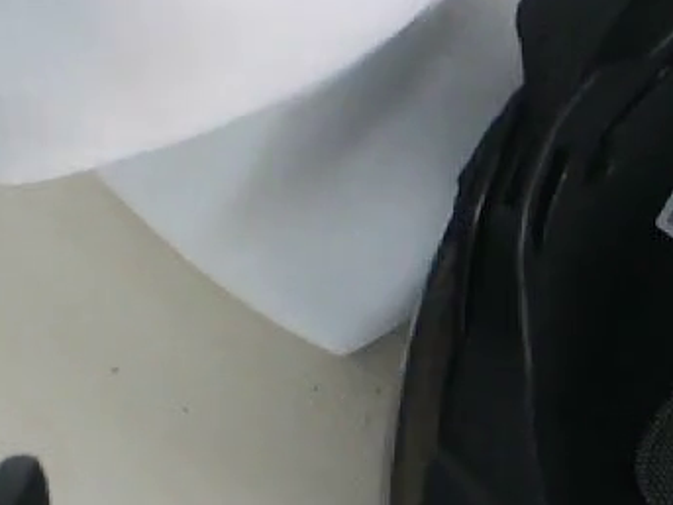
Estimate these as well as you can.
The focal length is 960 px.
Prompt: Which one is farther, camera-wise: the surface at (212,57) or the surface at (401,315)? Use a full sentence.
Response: Of the surface at (212,57) and the surface at (401,315), the one farther from the camera is the surface at (401,315).

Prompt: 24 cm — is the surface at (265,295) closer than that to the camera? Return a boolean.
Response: False

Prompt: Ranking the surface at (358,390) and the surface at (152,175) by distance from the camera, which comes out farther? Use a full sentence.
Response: In terms of distance to the camera, between the surface at (358,390) and the surface at (152,175) the larger belongs to the surface at (358,390).

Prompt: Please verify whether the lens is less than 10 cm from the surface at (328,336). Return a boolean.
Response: False

